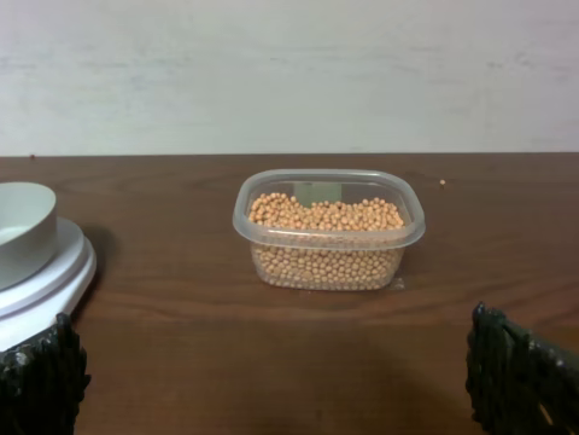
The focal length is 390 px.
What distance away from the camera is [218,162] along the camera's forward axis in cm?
59.5

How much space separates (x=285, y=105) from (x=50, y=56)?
1.127ft

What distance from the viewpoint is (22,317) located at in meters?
0.292

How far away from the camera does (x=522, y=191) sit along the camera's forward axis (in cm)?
52.3

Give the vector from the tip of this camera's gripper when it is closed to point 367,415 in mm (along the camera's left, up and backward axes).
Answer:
(-56, -95, -164)

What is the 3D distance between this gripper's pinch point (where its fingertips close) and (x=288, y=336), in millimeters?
227

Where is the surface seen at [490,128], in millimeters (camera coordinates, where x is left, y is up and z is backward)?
(-306, 136, -614)

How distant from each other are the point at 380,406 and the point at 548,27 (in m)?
0.552

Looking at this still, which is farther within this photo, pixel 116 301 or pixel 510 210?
pixel 510 210

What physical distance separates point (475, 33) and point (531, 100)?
0.139m

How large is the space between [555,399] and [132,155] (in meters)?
0.640

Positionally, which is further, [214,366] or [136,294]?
[136,294]

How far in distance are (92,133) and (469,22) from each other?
1.866ft

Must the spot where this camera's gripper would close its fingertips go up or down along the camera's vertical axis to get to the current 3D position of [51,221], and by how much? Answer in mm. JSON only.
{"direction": "up", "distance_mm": 31}

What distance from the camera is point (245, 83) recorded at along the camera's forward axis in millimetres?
565

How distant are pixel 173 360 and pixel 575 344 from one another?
307 mm

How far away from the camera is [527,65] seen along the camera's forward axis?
1.861ft

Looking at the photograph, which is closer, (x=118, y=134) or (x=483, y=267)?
(x=483, y=267)

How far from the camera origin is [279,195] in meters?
0.398

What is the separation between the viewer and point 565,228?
1.469 feet

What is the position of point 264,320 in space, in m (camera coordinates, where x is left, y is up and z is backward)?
(0.021, -0.086, -0.326)

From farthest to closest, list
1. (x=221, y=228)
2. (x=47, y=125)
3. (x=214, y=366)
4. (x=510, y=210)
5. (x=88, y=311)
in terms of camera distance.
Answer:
(x=47, y=125) > (x=510, y=210) > (x=221, y=228) > (x=88, y=311) > (x=214, y=366)

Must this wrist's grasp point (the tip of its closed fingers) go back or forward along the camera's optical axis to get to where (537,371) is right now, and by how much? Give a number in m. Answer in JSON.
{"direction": "back", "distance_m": 0.024}

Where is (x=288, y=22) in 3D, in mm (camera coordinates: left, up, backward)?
(2, 263, -526)

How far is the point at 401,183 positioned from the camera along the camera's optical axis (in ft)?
1.251

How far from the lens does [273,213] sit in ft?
1.191

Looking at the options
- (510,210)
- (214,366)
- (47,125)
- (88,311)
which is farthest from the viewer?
(47,125)
